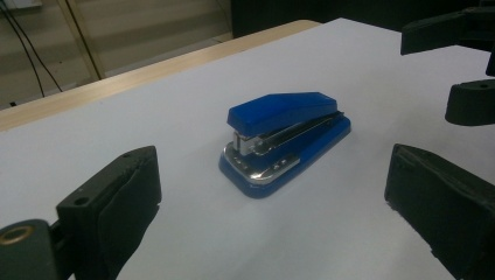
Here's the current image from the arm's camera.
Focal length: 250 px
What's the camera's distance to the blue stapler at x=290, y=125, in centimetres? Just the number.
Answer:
20.0
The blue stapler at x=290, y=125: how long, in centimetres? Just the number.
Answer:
11.4
